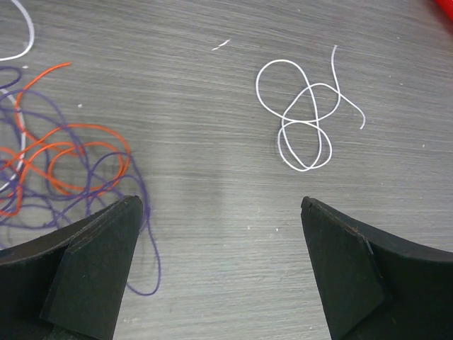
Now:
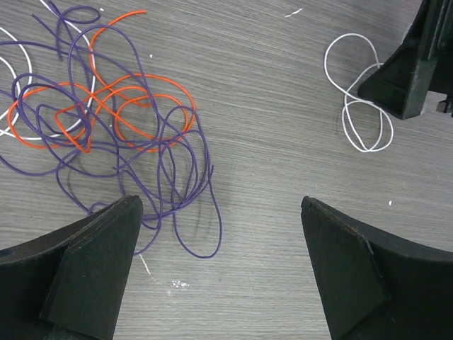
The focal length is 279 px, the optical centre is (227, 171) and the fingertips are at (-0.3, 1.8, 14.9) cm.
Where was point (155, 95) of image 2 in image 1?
[88, 144]
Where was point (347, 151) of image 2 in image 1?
[287, 171]
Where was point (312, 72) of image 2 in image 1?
[245, 100]
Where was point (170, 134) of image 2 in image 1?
[107, 178]
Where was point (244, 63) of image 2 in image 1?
[175, 100]
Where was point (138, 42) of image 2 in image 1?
[65, 94]
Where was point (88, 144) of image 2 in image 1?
[18, 204]
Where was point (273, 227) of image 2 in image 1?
[219, 254]
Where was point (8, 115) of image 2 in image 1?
out of view
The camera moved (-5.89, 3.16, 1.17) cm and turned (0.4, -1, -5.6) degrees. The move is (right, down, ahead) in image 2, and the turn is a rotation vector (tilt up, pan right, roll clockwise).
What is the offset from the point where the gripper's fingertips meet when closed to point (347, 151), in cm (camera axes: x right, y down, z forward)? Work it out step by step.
In image 1: (287, 171)
Lens distortion: small
Without the rotation = (287, 171) rotated by (-0.4, 1, 5.6) degrees = (292, 179)
Disparity in x = 292 − 347 = -55 px
Pixels from centre = 292 − 227 = 65 px
Depth = (focal length × move right − pixels from centre × move ahead) ÷ disparity = (279 × (-5.89) − 65 × 1.17) ÷ (-55) = (-1643.31 − 76.05) ÷ (-55) = -1719.36 ÷ (-55) = 31.3 cm
Right of the camera = (x − centre x) × depth ÷ focal length = (347 − 227) × 31.3 ÷ 279 = 13.5 cm
Down from the camera = (y − centre y) × depth ÷ focal length = (151 − 171) × 31.3 ÷ 279 = -2.2 cm
Offset = (right, down, depth) − fingertips = (13.5, -2.2, 31.3) − (-0.3, 1.8, 14.9) = (13.8, -4.0, 16.4) cm
Would closing now pinch that exact spot? no
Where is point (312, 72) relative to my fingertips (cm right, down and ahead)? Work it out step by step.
In image 1: (245, 100)
Lens distortion: small
Without the rotation = (245, 100) rotated by (-0.4, 1, 5.6) degrees = (257, 104)
Disparity in x = 257 − 312 = -55 px
Pixels from centre = 257 − 227 = 30 px
Depth = (focal length × move right − pixels from centre × move ahead) ÷ disparity = (279 × (-5.89) − 30 × 1.17) ÷ (-55) = (-1643.31 − 35.1) ÷ (-55) = -1678.41 ÷ (-55) = 30.5 cm
Right of the camera = (x − centre x) × depth ÷ focal length = (312 − 227) × 30.5 ÷ 279 = 9.3 cm
Down from the camera = (y − centre y) × depth ÷ focal length = (72 − 171) × 30.5 ÷ 279 = -10.8 cm
Offset = (right, down, depth) − fingertips = (9.3, -10.8, 30.5) − (-0.3, 1.8, 14.9) = (9.6, -12.6, 15.6) cm
Would closing now pinch that exact spot? no
